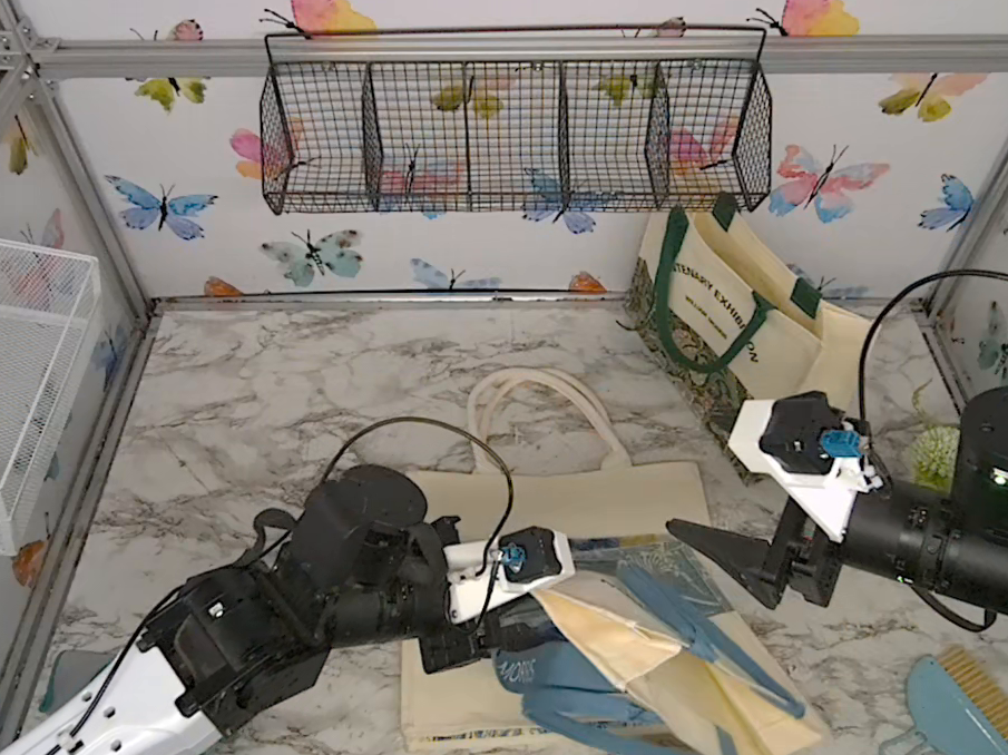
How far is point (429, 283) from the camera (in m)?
1.269
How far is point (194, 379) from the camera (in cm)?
116.1
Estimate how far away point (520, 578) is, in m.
0.539
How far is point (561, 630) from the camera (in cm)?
58.6
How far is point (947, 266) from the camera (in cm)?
120.7
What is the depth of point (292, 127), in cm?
100.1
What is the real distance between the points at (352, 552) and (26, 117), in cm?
79.0
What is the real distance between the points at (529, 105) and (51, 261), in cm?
54.0
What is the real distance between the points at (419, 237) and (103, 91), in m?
0.430
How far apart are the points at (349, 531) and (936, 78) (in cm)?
92.4
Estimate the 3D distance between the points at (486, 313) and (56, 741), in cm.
87.7
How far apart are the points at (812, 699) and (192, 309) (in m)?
0.986
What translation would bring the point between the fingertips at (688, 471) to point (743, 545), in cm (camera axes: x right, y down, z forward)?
1.5, 3.5, -7.0
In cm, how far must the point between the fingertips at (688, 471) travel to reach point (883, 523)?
12.6
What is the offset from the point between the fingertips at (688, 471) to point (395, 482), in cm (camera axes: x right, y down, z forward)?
-19.0, 0.5, -2.2
